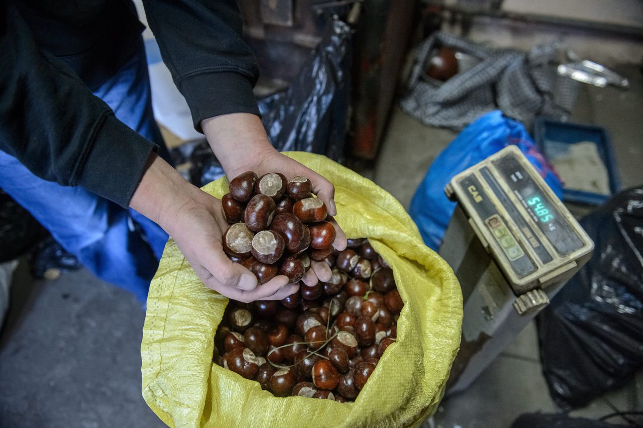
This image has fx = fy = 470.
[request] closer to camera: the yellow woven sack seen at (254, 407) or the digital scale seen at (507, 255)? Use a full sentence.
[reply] Between the digital scale seen at (507, 255) and the yellow woven sack seen at (254, 407), the nearer to the camera turns out to be the yellow woven sack.
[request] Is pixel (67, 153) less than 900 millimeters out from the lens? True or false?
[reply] True.
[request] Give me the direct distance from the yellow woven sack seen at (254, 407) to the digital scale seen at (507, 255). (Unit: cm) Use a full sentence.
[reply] The 3D distance between the yellow woven sack seen at (254, 407) and the digital scale seen at (507, 255) comes to 36.0 centimeters.
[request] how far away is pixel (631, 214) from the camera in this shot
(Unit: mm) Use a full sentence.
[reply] Pixel (631, 214) sits 822 millimeters from the camera.
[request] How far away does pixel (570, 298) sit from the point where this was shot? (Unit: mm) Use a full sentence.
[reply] From where the picture was taken, pixel (570, 298) is about 901 millimeters away.
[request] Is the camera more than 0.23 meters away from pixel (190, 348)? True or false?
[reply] True.
